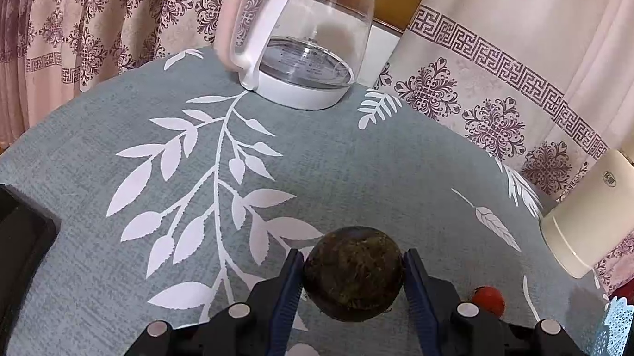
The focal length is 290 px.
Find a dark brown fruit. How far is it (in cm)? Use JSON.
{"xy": [353, 274], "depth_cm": 10.6}
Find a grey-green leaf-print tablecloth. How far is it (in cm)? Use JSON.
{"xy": [215, 161], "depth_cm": 20.2}
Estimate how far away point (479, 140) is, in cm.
52.2
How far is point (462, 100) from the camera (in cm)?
49.0
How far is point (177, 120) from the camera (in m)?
0.208
